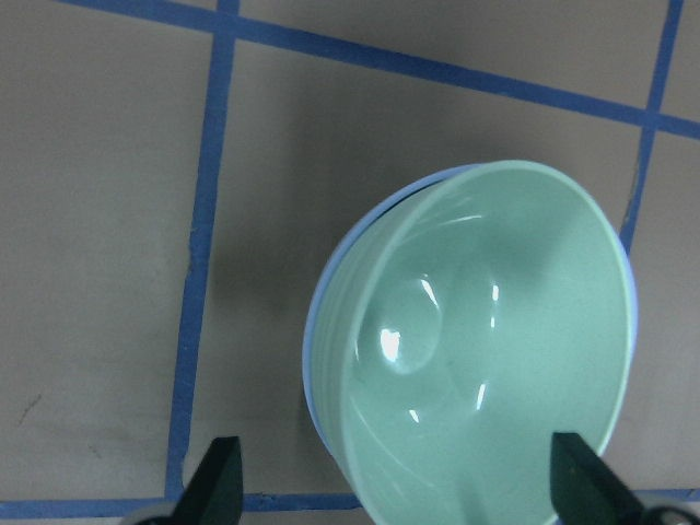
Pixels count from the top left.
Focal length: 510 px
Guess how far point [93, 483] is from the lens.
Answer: 0.251 m
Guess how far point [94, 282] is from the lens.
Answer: 0.237 m
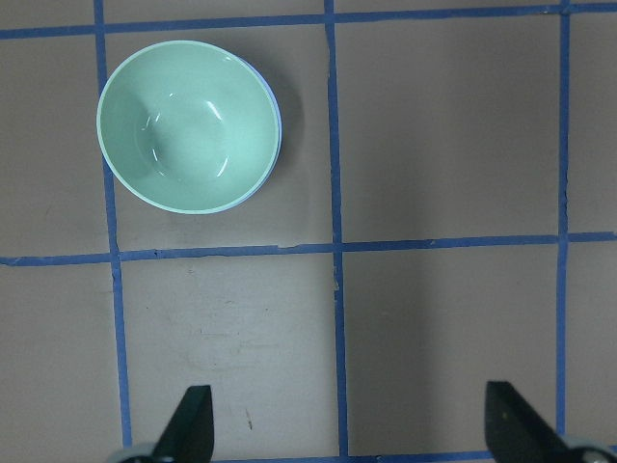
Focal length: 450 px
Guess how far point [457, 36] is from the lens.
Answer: 0.467 m
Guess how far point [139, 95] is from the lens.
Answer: 0.419 m
